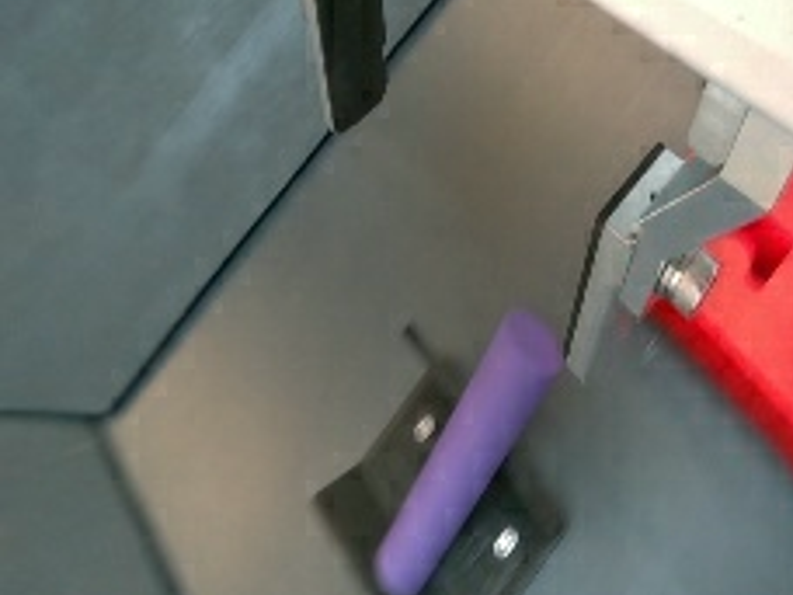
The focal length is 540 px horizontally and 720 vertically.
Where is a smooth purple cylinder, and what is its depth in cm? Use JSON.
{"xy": [523, 356], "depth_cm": 24.8}
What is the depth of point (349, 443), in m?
0.384
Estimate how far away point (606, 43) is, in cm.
40.4
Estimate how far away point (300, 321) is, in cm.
41.3
